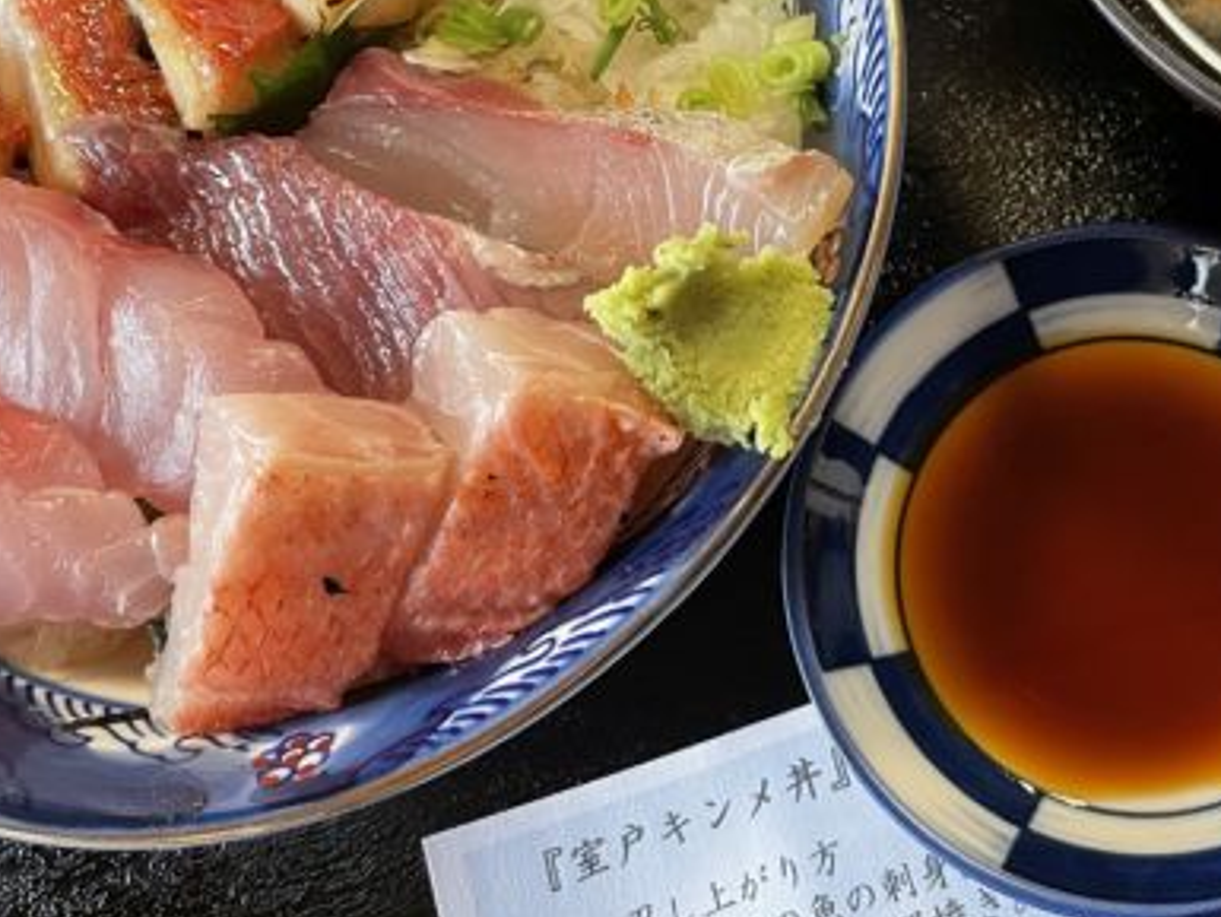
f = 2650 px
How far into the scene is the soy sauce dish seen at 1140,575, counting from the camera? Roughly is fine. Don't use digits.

three hundred fifty-eight millimetres

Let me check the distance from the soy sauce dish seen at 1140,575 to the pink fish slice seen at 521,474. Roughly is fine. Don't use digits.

eighty-nine millimetres

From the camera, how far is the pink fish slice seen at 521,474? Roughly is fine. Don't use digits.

three hundred twenty millimetres

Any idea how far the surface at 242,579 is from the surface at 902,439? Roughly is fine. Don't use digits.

ninety-three millimetres

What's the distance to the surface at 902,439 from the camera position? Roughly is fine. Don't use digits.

three hundred sixty millimetres

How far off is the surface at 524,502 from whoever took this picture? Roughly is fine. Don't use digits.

three hundred twenty-two millimetres

